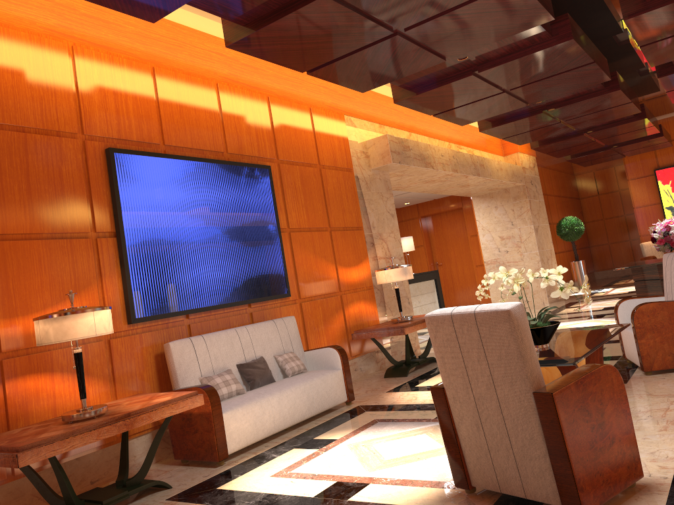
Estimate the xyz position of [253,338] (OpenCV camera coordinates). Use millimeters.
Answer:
(-769, 1008, 5384)

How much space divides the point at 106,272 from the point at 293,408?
1.90m

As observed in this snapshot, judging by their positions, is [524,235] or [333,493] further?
[524,235]

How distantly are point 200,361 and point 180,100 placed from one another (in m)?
2.48

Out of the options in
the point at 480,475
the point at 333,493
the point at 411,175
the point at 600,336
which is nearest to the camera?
the point at 480,475

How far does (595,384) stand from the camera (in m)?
2.64

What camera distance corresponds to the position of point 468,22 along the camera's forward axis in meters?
5.19

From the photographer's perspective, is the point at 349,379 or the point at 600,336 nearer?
the point at 600,336

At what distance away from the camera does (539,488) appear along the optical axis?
2.61 metres

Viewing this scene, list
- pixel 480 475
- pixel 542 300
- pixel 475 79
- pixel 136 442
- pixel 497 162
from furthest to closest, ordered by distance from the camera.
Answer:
1. pixel 542 300
2. pixel 497 162
3. pixel 475 79
4. pixel 136 442
5. pixel 480 475

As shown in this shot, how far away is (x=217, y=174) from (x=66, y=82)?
160 centimetres

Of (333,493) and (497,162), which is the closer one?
(333,493)

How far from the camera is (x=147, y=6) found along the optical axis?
405cm

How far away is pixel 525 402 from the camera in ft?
8.43

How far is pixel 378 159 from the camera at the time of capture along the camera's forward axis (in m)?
8.34

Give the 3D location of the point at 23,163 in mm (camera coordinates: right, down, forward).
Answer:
(-2273, -477, 4228)

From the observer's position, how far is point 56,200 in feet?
14.4

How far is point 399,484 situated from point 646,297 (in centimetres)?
342

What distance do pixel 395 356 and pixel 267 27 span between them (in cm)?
492

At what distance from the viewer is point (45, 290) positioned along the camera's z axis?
4180 millimetres

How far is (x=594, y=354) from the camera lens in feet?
14.3

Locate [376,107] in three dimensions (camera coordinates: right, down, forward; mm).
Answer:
(595, -1850, 8859)

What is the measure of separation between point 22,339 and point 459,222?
1321 cm
